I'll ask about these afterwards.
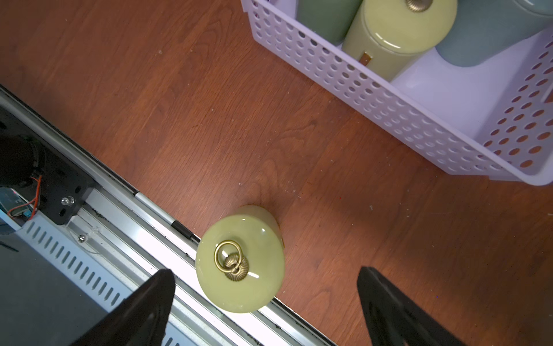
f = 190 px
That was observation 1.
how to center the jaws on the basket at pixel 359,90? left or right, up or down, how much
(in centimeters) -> 9.8 to the right; 6.6 up
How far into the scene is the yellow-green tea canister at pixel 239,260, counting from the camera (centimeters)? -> 15.6
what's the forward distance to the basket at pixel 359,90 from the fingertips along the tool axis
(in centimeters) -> 16.3
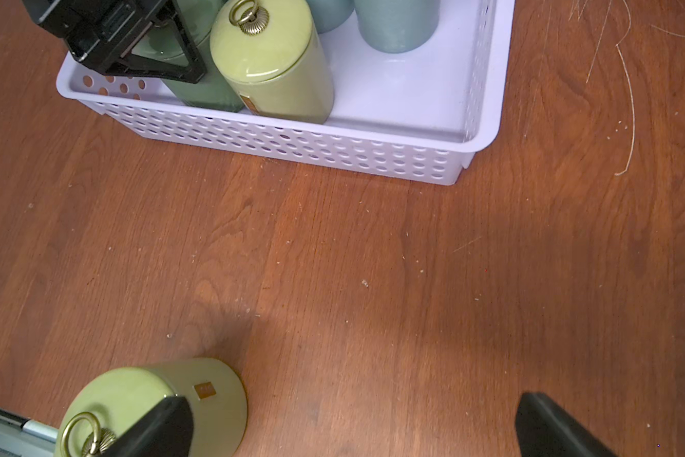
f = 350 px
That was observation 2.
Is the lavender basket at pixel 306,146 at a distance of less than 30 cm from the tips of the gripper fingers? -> Yes.
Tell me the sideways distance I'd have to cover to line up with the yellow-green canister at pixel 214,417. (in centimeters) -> 9.2 to the left
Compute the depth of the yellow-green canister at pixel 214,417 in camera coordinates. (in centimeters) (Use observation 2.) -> 22.3
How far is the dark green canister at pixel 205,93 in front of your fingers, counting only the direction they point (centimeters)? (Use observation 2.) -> 25.8
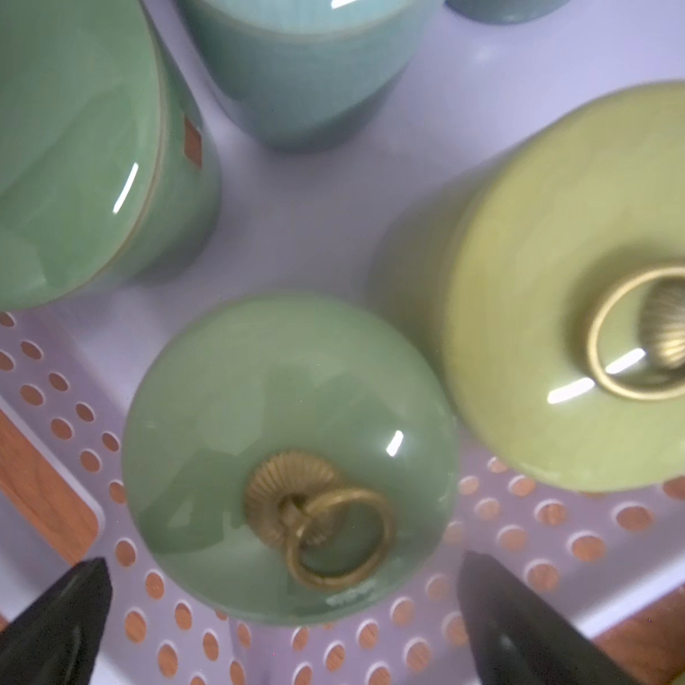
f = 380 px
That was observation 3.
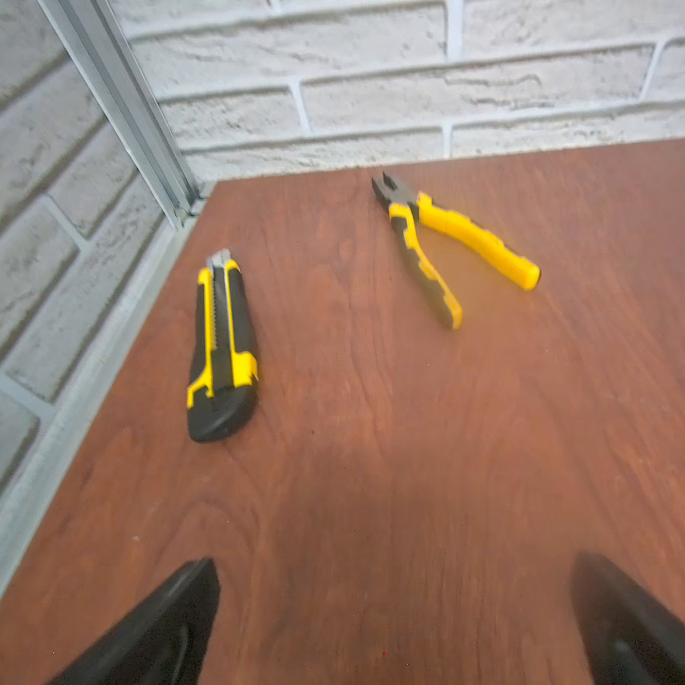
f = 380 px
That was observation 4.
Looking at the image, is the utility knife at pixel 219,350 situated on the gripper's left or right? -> left
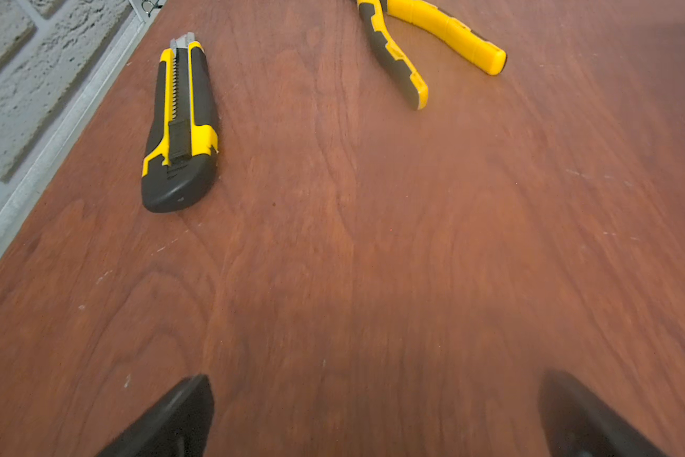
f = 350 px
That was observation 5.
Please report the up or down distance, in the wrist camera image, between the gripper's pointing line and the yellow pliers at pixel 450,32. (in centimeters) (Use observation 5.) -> 6.2 up
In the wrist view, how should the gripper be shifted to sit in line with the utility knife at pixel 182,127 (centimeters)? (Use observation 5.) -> 11.5 to the left; 2.1 up
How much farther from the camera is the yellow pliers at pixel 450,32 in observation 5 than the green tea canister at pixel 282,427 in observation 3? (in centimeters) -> 17.3
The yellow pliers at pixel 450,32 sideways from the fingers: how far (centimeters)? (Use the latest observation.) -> 5.2 to the right
